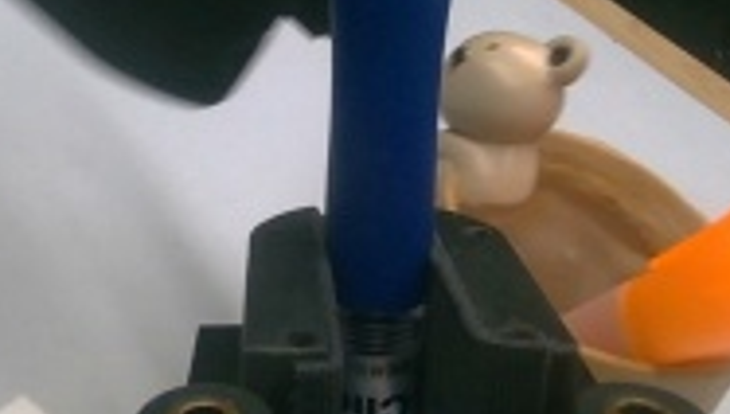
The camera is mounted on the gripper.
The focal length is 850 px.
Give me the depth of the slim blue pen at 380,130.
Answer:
approx. 9.0 centimetres
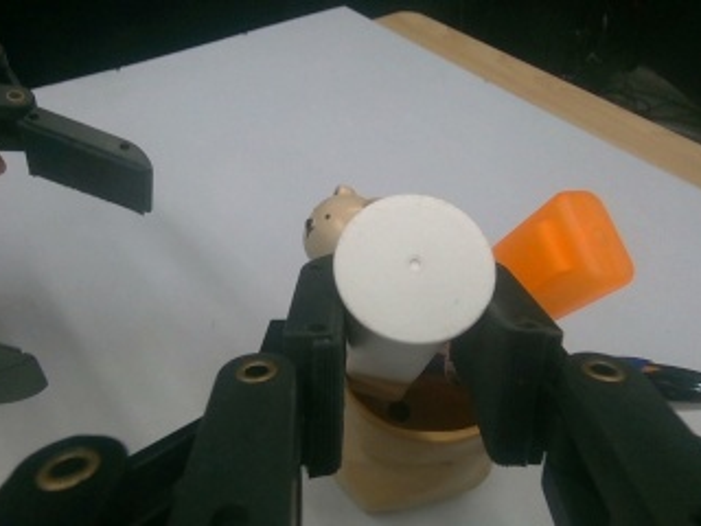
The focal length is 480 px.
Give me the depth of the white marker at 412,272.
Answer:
approx. 7.7 centimetres
